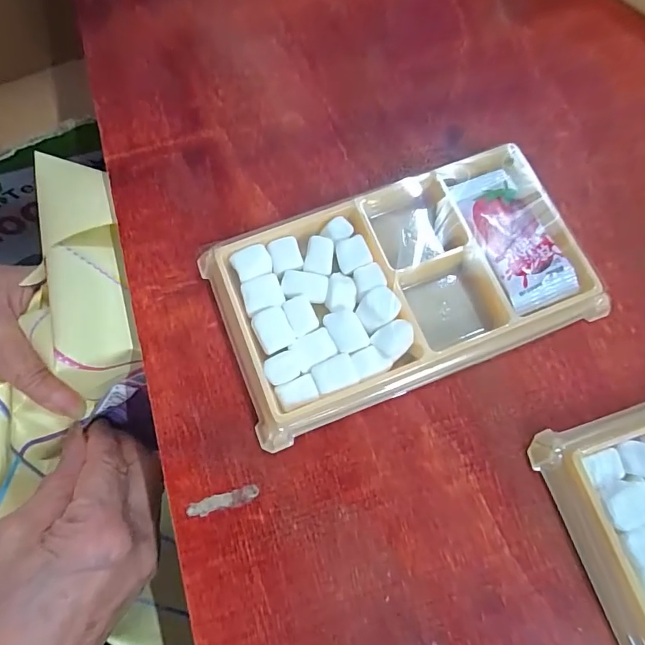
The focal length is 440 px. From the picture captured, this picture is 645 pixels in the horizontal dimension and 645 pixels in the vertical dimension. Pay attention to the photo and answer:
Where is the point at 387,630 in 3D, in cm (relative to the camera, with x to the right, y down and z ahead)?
(2.1, 9.8, 14.0)

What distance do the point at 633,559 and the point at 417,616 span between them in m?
0.069

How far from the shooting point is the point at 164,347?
165mm

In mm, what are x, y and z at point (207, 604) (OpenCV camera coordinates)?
(-37, 92, 142)

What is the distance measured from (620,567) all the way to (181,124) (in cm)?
23.2

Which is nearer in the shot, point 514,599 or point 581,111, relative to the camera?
point 514,599

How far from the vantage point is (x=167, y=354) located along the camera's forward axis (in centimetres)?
16.4

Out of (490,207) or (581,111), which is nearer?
(490,207)

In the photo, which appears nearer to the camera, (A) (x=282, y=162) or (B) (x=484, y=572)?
(B) (x=484, y=572)

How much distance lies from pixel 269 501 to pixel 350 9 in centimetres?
22.2

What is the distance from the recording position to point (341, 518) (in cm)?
14.9

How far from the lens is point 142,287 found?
17.2 cm

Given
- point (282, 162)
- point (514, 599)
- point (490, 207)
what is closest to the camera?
point (514, 599)

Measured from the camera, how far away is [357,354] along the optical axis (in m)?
0.154

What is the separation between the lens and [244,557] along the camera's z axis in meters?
0.146

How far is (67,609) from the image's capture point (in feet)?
0.575

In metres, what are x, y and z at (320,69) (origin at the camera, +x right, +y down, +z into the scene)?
(-0.001, -0.115, 0.199)

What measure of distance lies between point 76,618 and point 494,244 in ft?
0.733

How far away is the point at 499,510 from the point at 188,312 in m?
0.132

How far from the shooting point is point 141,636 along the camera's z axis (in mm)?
244

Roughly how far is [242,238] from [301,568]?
11.6 centimetres

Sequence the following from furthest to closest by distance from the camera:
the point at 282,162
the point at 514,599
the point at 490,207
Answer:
the point at 282,162 > the point at 490,207 > the point at 514,599

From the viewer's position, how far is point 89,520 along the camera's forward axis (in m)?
0.185
